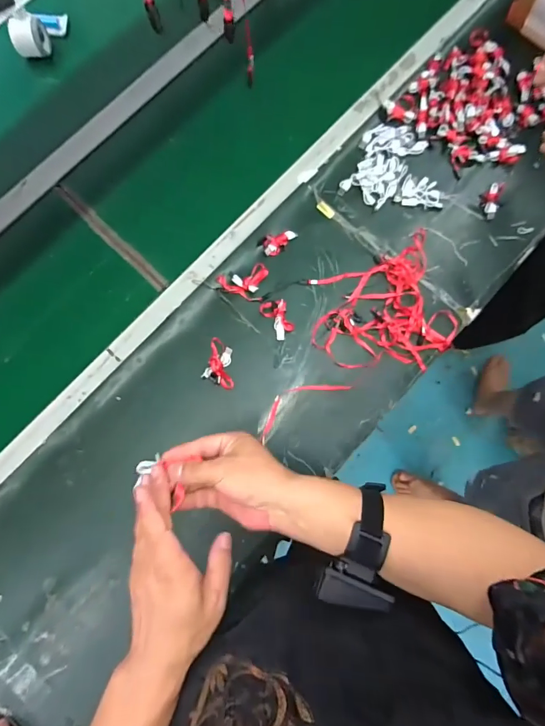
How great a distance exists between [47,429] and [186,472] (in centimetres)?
41.9

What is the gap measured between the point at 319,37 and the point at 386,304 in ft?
2.582

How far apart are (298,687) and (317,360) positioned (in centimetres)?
48.4

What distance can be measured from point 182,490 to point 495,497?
0.705 m

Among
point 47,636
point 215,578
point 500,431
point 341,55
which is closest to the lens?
point 215,578

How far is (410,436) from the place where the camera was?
1462mm

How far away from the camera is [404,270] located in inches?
28.79

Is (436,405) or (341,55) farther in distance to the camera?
(436,405)

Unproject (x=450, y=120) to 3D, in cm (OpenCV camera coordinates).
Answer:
(34.6, -47.3, 78.2)

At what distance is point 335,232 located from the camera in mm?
762

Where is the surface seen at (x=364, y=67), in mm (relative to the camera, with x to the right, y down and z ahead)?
(254, -814, 1105)

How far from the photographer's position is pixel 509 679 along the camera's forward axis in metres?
0.280

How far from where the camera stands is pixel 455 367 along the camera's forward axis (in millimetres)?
1495

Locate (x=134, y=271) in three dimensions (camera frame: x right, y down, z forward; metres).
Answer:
(-0.252, -0.168, 0.736)

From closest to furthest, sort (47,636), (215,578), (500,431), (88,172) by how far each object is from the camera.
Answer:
(215,578), (47,636), (88,172), (500,431)

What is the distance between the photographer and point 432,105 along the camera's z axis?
78.0cm

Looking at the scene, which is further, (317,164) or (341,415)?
(317,164)

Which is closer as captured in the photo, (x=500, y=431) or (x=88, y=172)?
(x=88, y=172)

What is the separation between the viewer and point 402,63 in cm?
80.2

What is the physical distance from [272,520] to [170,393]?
1.248ft

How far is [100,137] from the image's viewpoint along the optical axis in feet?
2.563

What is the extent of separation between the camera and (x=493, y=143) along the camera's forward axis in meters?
0.778

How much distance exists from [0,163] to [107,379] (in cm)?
55.6
